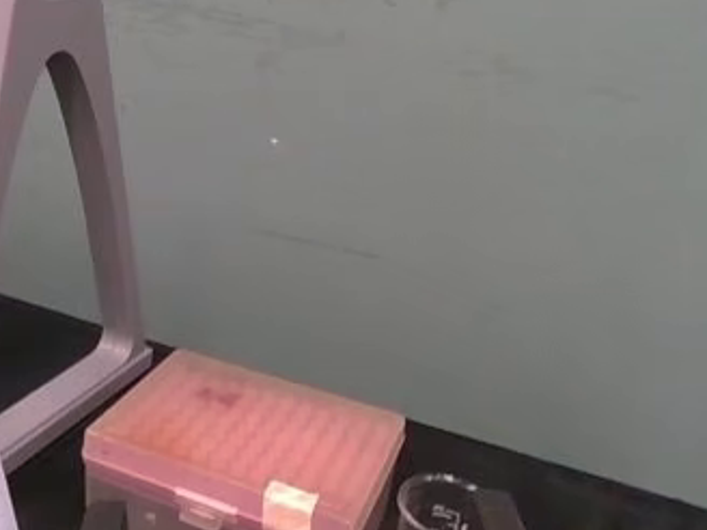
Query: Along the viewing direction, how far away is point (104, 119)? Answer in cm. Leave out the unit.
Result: 39.1
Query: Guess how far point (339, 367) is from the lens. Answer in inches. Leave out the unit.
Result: 31.8
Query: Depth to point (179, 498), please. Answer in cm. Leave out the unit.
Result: 32.8
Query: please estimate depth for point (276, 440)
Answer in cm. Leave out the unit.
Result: 35.8
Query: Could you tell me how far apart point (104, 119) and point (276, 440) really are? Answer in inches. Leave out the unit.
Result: 6.7
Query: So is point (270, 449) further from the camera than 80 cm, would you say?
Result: No.
